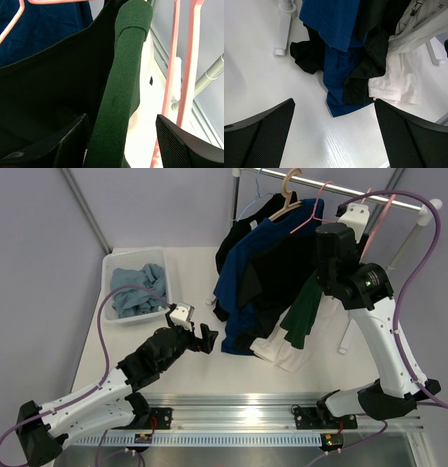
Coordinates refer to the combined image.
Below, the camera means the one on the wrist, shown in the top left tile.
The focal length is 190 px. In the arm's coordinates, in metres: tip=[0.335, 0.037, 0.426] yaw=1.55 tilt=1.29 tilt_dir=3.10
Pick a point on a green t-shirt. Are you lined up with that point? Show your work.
Green t-shirt: pixel (117, 87)
Spot straight below the gripper: (120, 119)
Offset right in the image ~ -0.004 m
Offset up in the image ~ 0.010 m
Image right, in the arm's axes = (cos(yaw), sin(yaw)) = (cos(1.55), sin(1.55)) = (0.021, 1.000)
Image up, in the arm's axes = (-sin(yaw), cos(yaw)) = (-1.000, 0.021)
Move = offset right * image right + offset up * image up = -0.004 * (0.021, 1.000) + 0.010 * (-1.000, 0.021) = (-0.010, -0.004) m
Target = tip + move = (0.335, 0.037) + (-0.010, -0.004) = (0.325, 0.033) m
Length of the move = sqrt((-0.010)**2 + (-0.004)**2) = 0.011 m
Lined up (within 0.02 m)? 0.011 < 0.02, so yes
